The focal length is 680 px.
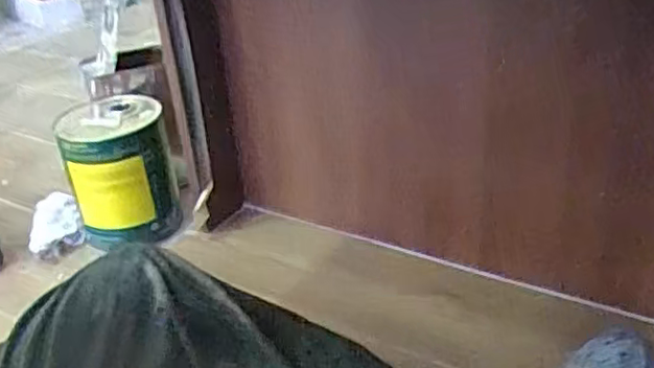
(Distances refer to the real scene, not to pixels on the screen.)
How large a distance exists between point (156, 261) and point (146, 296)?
0.035 meters

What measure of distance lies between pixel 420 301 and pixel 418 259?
62mm

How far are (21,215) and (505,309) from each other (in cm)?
83.2

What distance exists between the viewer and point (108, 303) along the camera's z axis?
0.551 metres

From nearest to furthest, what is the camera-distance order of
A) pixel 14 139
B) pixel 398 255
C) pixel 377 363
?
pixel 377 363 < pixel 398 255 < pixel 14 139

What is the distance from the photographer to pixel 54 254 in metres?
1.047

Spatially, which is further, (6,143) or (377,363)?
(6,143)

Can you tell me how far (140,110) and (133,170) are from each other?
4.72 inches

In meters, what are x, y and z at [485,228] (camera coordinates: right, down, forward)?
(0.257, 0.072, 1.099)

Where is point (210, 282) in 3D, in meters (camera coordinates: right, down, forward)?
(-0.102, 0.086, 0.590)

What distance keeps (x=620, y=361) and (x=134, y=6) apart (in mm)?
1919

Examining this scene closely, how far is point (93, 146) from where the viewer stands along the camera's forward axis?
3.144 feet

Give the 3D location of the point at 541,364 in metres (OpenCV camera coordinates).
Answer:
(0.247, 0.208, 0.780)

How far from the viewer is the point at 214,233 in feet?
3.459

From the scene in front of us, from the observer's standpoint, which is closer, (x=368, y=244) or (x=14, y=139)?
(x=368, y=244)

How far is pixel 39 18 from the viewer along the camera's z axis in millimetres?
2139

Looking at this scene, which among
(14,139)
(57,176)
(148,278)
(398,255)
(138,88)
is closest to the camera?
(148,278)

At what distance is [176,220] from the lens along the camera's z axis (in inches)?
42.78

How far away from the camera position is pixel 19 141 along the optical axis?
4.690ft

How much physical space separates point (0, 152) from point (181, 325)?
41.57 inches

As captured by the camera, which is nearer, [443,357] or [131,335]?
[131,335]

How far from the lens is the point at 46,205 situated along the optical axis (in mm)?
1167

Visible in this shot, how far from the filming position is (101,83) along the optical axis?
1076 mm
